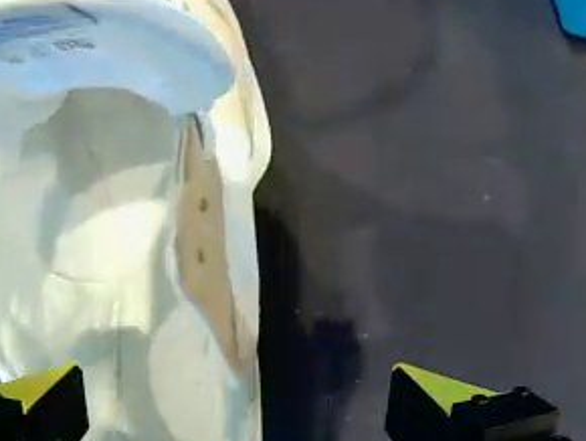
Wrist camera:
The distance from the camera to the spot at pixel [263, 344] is 21 cm.
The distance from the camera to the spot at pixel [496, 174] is 23 cm.
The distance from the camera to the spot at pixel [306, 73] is 22 cm.
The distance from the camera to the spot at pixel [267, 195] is 21 cm.
